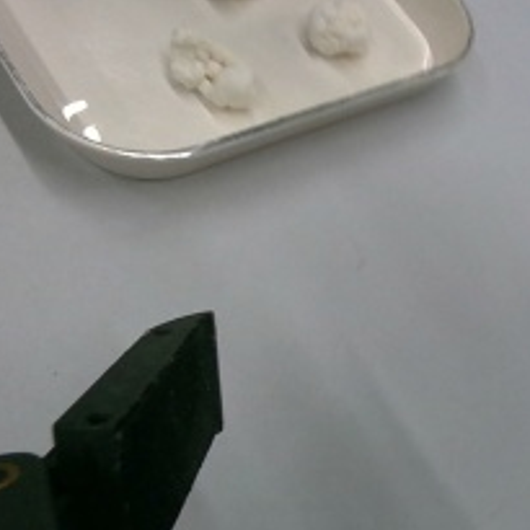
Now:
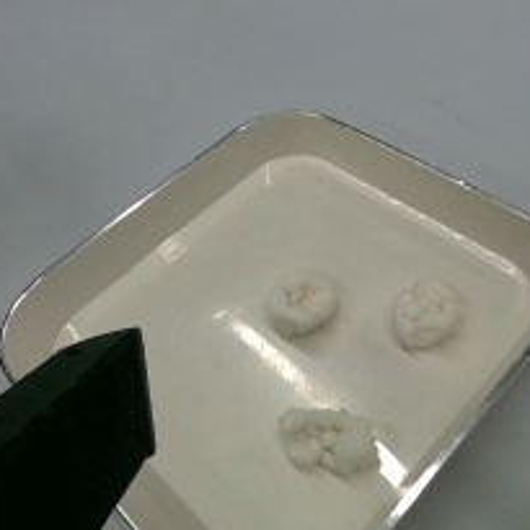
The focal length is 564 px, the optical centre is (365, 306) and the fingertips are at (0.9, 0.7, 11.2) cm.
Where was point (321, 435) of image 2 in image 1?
[208, 62]
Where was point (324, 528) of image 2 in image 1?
[179, 137]
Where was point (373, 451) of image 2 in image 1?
[249, 96]
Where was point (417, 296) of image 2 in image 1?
[338, 6]
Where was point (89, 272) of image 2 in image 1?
out of view
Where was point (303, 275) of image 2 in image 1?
out of view
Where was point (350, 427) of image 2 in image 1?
[238, 65]
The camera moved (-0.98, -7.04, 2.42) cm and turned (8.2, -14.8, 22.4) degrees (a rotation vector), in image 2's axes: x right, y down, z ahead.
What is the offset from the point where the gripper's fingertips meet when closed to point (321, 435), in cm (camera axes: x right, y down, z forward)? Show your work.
Same point in image 1: (208, 62)
Lens distortion: small
Corrected for the turn = (208, 62) rotated by (-8.2, 14.8, -22.4) degrees = (300, 204)
Disparity in y = 204 − 435 = -231 px
Pixels from centre = 204 − 306 = -102 px
Depth = (focal length × move down − pixels from centre × move ahead) / disparity = (564 × (-7.04) − (-102) × 2.42) / (-231) = (-3970.56 − (-246.84)) / (-231) = -3723.72 / (-231) = 16.1 cm
Right of the camera = (x − centre x) × depth / focal length = (321 − 365) × 16.1 / 564 = -1.3 cm
Down from the camera = (y − centre y) × depth / focal length = (435 − 306) × 16.1 / 564 = 3.7 cm
Offset = (right, down, depth) − fingertips = (-1.3, 3.7, 16.1) − (0.9, 0.7, 11.2) = (-2.2, 3.0, 4.9) cm
Between the fingers? no
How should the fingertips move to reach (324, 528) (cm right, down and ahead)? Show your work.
Same point in image 1: (179, 137)
Lens distortion: small
Corrected for the turn = (179, 137) rotated by (-8.2, 14.8, -22.4) degrees = (300, 277)
Disparity in y = 277 − 528 = -251 px
Pixels from centre = 277 − 306 = -29 px
Depth = (focal length × move down − pixels from centre × move ahead) / disparity = (564 × (-7.04) − (-29) × 2.42) / (-251) = (-3970.56 − (-70.18)) / (-251) = -3900.38 / (-251) = 15.5 cm
Right of the camera = (x − centre x) × depth / focal length = (324 − 365) × 15.5 / 564 = -1.1 cm
Down from the camera = (y − centre y) × depth / focal length = (528 − 306) × 15.5 / 564 = 6.1 cm
Offset = (right, down, depth) − fingertips = (-1.1, 6.1, 15.5) − (0.9, 0.7, 11.2) = (-2.0, 5.4, 4.3) cm
Between the fingers? no
